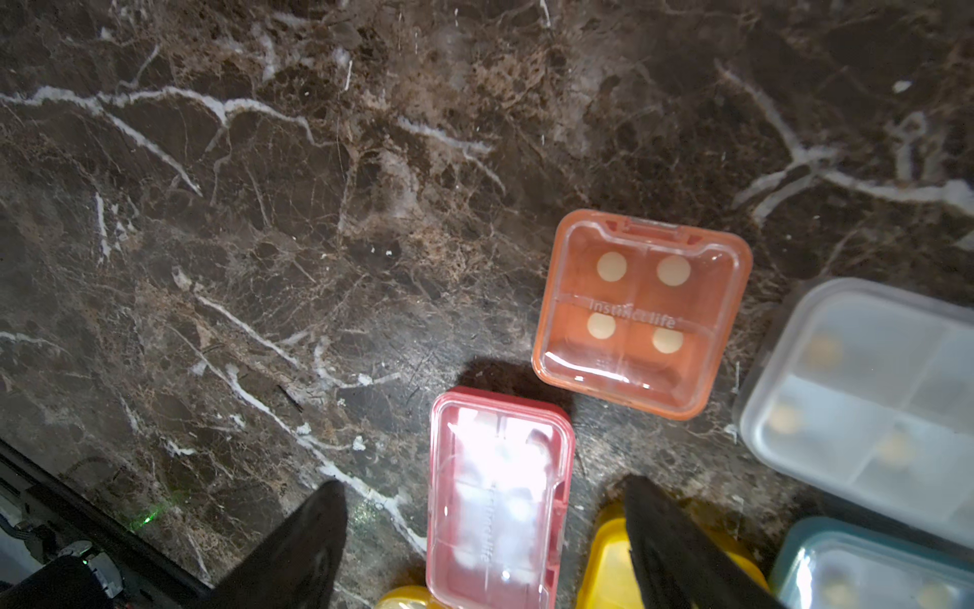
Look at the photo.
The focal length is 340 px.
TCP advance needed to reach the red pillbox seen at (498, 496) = 4.4cm
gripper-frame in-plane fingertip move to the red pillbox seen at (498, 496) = right: 0.5cm, then down: 6.2cm
